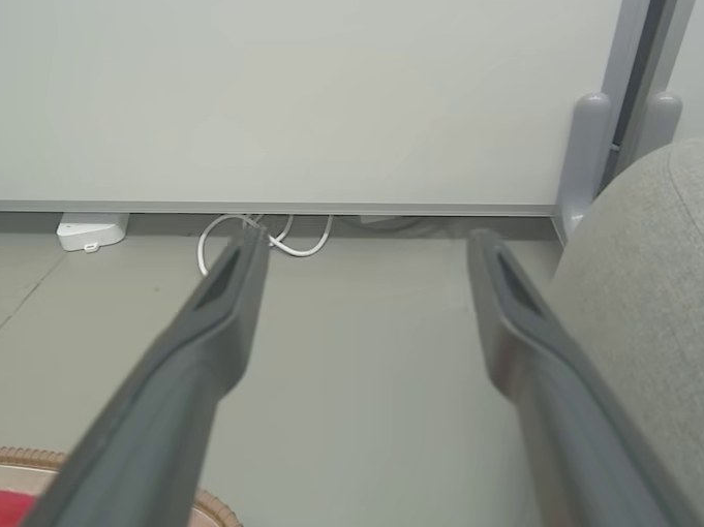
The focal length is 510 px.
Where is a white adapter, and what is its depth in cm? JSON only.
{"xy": [89, 229], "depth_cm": 77.7}
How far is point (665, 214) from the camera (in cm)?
27.6
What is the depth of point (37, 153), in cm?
70.1
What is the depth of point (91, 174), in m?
0.72
